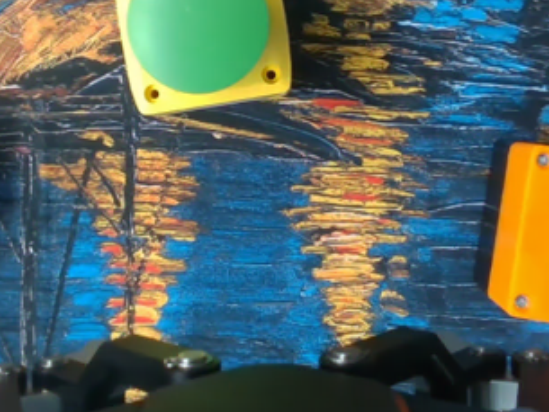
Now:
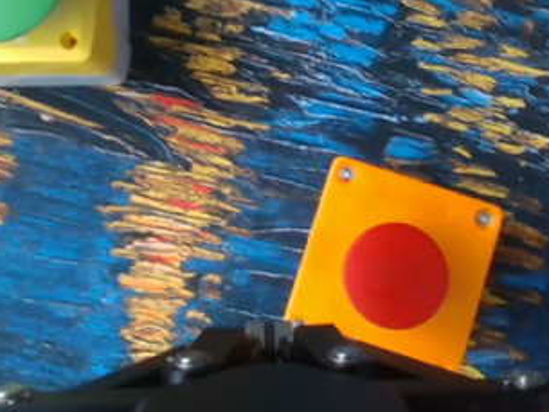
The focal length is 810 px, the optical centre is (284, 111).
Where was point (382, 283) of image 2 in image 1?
out of view
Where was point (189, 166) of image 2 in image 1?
[360, 161]
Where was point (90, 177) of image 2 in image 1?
[270, 185]
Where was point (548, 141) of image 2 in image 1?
out of view
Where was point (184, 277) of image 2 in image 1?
[372, 263]
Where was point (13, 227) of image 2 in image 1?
[207, 242]
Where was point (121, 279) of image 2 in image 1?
[315, 273]
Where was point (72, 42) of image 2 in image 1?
[271, 75]
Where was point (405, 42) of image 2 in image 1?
[545, 15]
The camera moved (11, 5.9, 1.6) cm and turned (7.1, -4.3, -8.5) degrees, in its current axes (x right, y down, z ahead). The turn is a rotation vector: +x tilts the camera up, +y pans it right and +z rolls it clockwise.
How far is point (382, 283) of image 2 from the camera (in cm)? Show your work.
Match in image 1: out of view, so can't triangulate
Depth ≈ 30.3 cm
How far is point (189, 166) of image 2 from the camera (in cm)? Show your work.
Match in image 1: (360, 161)
Lens distortion: small
With the camera's turn undone = (360, 161) rotated by (-7.1, 4.3, 8.5) degrees = (407, 279)
Shift in x = 407 - 189 = 218 px
Pixels from centre = 407 - 284 = 123 px
Depth = (focal length · move right - pixels from centre · move ahead) / shift = (810 · 11 - 123 · 1.6) / 218 = (8910 - 196.8) / 218 = 8713.2 / 218 = 40.0 cm
